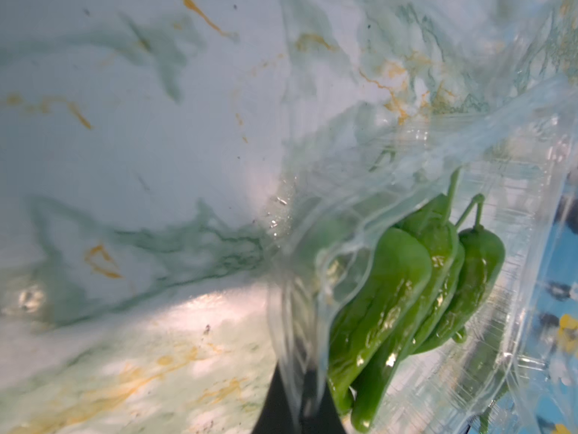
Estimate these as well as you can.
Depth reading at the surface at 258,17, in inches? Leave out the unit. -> 3.0
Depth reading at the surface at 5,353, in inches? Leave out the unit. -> 2.8
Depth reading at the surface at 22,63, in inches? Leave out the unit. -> 2.2
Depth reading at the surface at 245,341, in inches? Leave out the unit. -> 4.7
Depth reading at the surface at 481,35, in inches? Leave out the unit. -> 5.6
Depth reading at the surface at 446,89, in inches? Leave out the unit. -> 5.5
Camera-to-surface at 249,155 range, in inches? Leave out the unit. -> 3.5
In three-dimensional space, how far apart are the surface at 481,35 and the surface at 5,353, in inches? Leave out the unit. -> 9.6
